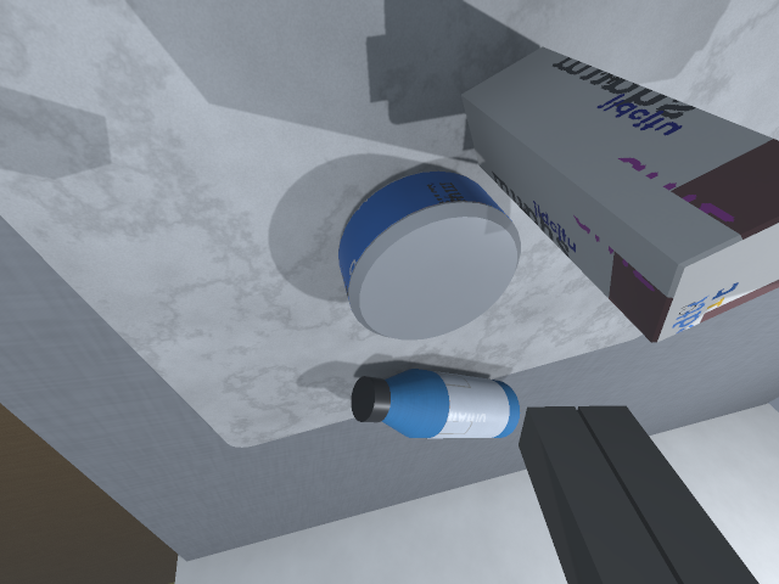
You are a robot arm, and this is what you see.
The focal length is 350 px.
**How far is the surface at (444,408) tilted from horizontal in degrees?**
~52 degrees.

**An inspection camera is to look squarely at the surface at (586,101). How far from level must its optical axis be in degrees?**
~0 degrees.

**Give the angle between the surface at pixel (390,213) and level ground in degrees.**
~90 degrees.

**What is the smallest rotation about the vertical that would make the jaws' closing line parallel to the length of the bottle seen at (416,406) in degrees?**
~36 degrees.

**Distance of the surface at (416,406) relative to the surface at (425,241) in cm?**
~14.1 cm.

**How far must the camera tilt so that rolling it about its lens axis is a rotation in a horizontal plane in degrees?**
~48 degrees.

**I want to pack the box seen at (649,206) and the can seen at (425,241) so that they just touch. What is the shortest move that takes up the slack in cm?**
~0.6 cm.

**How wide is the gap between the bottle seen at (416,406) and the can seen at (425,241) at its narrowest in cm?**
~5.7 cm.

